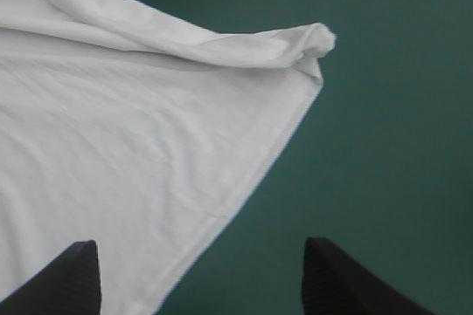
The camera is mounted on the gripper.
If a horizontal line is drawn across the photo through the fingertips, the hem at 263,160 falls above it.
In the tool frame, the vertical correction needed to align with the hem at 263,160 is 7.5 centimetres down.
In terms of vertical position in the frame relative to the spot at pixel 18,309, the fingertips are further up.
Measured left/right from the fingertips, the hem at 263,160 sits 6.5 centimetres right.
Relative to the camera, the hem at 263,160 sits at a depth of 40.9 centimetres.
